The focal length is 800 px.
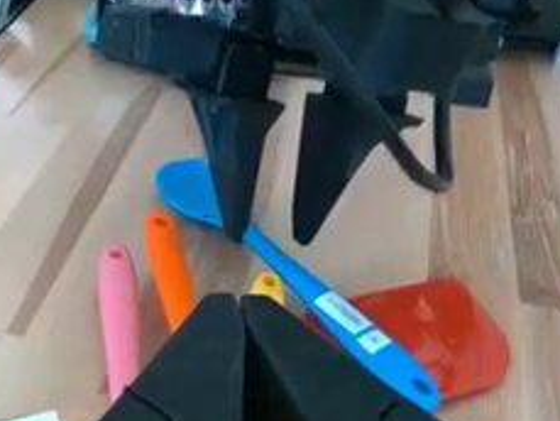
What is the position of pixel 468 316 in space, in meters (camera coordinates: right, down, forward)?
(0.085, 0.049, 0.386)

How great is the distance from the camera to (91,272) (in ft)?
1.273

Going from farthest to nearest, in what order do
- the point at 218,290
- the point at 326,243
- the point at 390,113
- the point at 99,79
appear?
the point at 99,79, the point at 326,243, the point at 218,290, the point at 390,113

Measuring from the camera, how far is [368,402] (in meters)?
0.073

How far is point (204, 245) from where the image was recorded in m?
0.413

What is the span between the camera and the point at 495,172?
49.5cm

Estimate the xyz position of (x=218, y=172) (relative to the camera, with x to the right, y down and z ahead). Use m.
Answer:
(-0.028, -0.017, 0.359)

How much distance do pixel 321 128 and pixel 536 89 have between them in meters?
0.261

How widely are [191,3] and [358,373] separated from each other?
0.478 metres

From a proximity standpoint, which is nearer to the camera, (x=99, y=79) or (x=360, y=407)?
(x=360, y=407)

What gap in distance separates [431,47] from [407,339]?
0.444ft

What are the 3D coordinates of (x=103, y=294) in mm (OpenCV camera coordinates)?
(-81, 39, 360)

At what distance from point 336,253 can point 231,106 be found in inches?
4.81

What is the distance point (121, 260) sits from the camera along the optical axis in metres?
0.374

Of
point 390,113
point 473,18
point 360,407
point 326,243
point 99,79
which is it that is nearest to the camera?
point 360,407

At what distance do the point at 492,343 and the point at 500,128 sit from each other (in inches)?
7.97

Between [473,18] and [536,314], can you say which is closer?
[473,18]

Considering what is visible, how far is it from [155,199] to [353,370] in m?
0.369

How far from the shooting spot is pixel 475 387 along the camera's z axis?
0.354m

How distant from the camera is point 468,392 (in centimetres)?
35.3

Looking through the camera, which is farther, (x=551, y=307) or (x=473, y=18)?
(x=551, y=307)

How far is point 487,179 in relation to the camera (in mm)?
490

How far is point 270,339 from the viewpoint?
0.086 m
